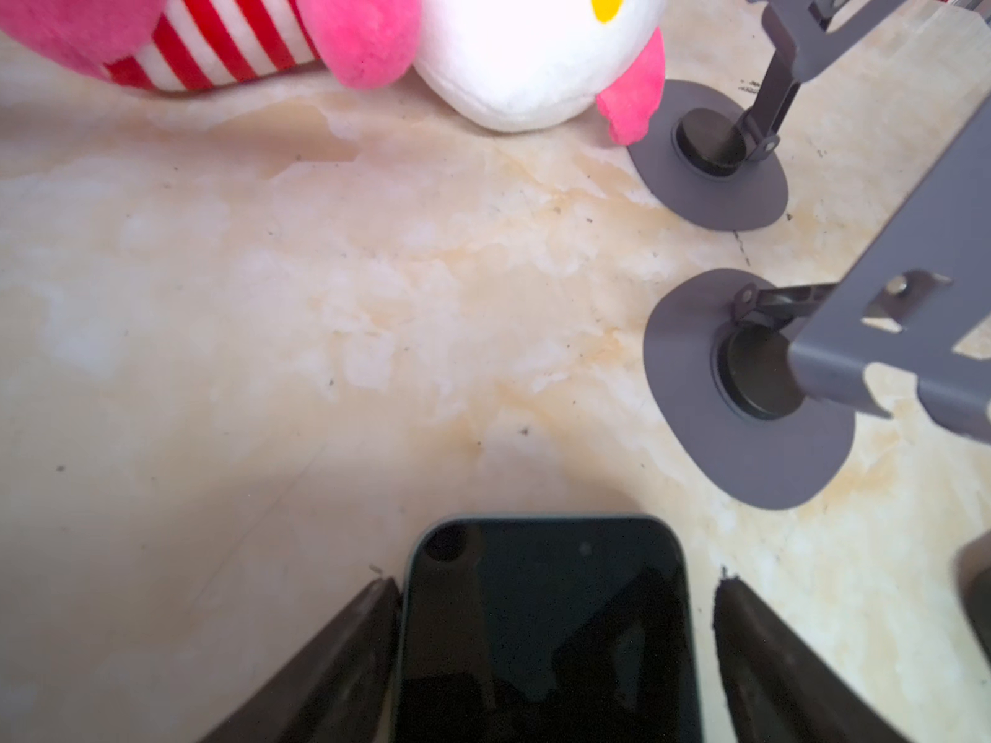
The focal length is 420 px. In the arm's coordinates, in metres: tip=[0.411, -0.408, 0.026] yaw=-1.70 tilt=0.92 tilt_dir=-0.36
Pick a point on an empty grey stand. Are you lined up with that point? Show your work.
Empty grey stand: at (981, 258)
Spot straight below the gripper: (543, 607)
Error right in the picture: about 0.070 m
Error up in the picture: about 0.059 m
Picture right, in the arm's axes = (cos(yaw), sin(yaw)) = (cos(-1.70), sin(-1.70)) = (-0.129, -0.992)
Picture up, in the arm's axes = (-sin(yaw), cos(yaw)) = (0.992, -0.129)
Move = error right * picture right + error up * picture up = 0.070 * (-0.129, -0.992) + 0.059 * (0.992, -0.129) = (0.049, -0.077) m
New position = tip + move = (0.411, -0.408) + (0.049, -0.077) = (0.460, -0.485) m
Distance to move = sqrt(0.049^2 + (-0.077)^2) = 0.091 m
Lined up (within 0.02 m)? 0.091 >= 0.02, so no
